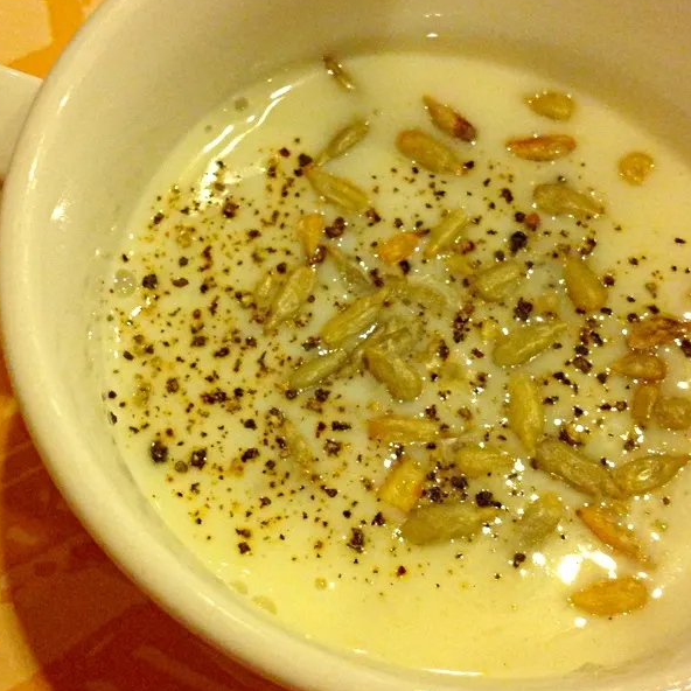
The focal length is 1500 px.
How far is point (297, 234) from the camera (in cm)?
20.0
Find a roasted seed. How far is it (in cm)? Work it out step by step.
Pixel: (444, 523)
Opposite edges: (399, 529), (494, 516)
Span in pixels = sqrt((494 - 399)**2 + (529 - 516)**2) = 96 px
Actual span ~ 1.2 cm
Distance = focal length * actual span / span in pixels = 1500 * 1.2 / 96 = 18.8 cm
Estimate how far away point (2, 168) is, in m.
0.165
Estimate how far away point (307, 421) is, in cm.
18.8
